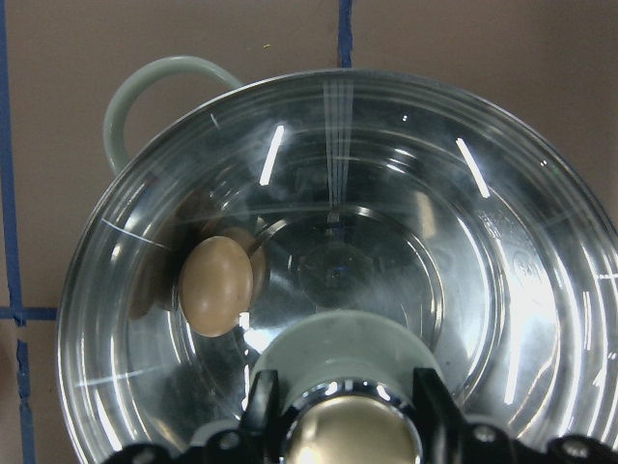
* **distance camera to the spot at pixel (470, 87):** 303 mm
* **egg (x, y):** (217, 284)
